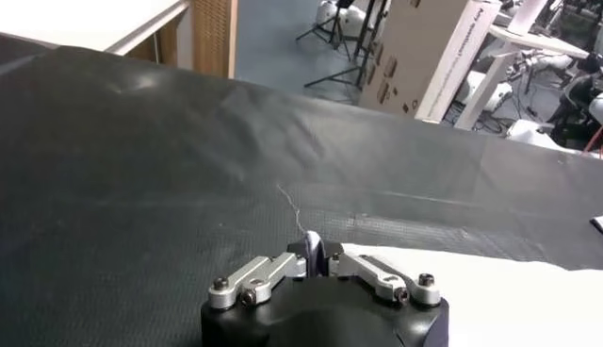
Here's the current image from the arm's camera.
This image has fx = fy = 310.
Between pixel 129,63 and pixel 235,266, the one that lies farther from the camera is pixel 129,63.
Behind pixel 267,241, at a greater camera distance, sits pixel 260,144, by 83 mm.
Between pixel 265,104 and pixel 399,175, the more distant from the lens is pixel 265,104.
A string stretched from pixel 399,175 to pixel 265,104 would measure 173 mm.
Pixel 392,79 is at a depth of 1425 mm.
